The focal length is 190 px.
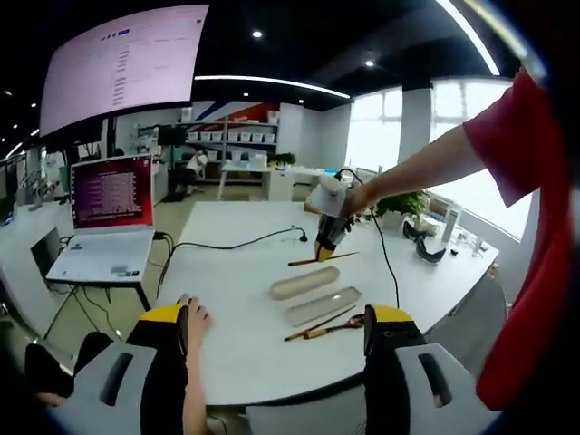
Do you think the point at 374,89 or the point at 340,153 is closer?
the point at 374,89

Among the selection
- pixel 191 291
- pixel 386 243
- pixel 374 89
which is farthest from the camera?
pixel 374 89

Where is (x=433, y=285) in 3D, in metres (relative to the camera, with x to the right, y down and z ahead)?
(0.585, 0.258, 0.547)

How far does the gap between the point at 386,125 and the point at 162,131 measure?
460.9cm

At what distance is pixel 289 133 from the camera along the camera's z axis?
5.68 meters

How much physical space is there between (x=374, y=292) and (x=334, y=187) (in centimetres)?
39.9

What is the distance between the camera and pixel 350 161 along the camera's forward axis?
4.48 meters

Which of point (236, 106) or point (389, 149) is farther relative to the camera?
point (236, 106)

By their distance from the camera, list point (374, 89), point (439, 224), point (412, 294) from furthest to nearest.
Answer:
1. point (374, 89)
2. point (439, 224)
3. point (412, 294)

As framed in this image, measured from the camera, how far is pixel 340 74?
10.497 ft

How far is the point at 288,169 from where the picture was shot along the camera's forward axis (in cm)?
345.3

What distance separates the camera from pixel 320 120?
19.258ft

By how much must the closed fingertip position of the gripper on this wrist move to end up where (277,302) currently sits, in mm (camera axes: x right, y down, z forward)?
(-14, 169, 355)

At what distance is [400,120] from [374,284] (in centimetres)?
350.0

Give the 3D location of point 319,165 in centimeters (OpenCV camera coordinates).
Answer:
(118.0, -181.9, 616.5)

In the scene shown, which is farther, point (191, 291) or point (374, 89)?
point (374, 89)

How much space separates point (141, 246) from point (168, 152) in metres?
4.05

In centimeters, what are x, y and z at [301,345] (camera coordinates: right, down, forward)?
(3.8, 27.4, 35.2)

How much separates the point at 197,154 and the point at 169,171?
35.38 inches

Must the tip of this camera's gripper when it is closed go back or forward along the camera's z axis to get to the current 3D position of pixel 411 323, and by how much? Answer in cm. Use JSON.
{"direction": "back", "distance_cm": 5.0}

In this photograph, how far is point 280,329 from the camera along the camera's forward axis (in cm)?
39.3

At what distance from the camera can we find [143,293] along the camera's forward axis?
67.0 cm

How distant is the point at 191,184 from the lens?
4.19 meters

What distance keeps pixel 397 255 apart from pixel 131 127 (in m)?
7.09

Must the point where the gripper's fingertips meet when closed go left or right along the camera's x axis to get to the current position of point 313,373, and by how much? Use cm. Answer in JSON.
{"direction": "right", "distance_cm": 6.0}

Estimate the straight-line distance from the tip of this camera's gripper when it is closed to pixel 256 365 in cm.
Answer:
29.6

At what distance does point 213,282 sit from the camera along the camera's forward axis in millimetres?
519
